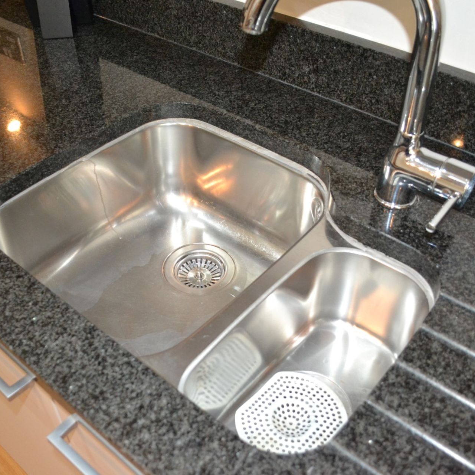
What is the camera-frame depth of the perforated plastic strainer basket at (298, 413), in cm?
77.2
